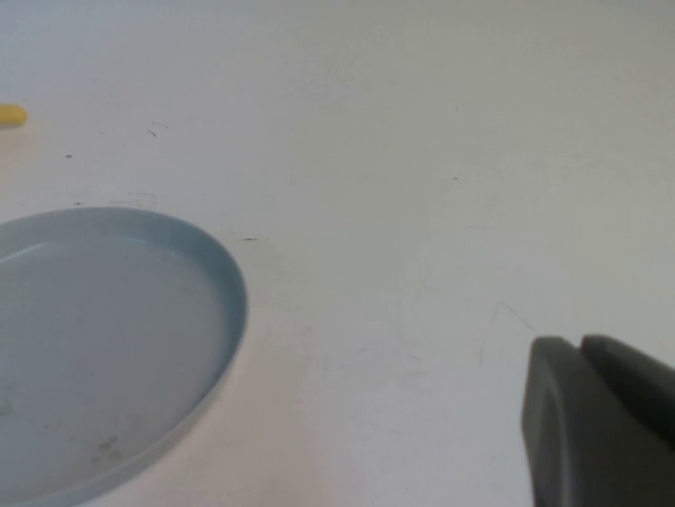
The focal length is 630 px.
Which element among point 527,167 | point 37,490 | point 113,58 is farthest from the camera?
point 113,58

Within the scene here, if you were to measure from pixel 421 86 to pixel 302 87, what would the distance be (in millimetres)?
91

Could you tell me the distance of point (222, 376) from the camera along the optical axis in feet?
0.852

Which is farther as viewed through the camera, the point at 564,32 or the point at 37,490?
the point at 564,32

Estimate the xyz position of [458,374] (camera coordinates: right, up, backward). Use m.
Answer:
(0.057, -0.050, -0.278)

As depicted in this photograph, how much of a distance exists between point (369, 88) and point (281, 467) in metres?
0.323

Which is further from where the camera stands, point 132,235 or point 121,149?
point 121,149

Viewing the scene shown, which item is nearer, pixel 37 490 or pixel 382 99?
pixel 37 490

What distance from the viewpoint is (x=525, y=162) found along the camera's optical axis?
410 mm

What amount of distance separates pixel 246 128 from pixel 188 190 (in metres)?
0.079

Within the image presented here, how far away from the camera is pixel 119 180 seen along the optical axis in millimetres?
382

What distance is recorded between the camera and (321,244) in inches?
13.46

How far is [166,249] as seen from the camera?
1.059 ft

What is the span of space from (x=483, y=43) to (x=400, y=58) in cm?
8.1

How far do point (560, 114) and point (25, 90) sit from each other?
38.8 centimetres

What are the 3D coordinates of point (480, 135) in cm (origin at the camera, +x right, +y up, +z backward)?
(10.3, 8.5, -43.3)

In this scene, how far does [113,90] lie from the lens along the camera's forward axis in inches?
18.43

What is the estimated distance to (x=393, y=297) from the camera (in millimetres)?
312

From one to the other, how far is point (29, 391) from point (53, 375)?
0.011 metres

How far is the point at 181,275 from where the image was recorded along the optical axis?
313mm

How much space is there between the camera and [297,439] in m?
0.250

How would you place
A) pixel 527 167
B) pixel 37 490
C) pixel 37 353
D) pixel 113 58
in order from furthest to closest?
pixel 113 58
pixel 527 167
pixel 37 353
pixel 37 490

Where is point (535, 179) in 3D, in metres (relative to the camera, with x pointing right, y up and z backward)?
(0.128, 0.051, -0.395)
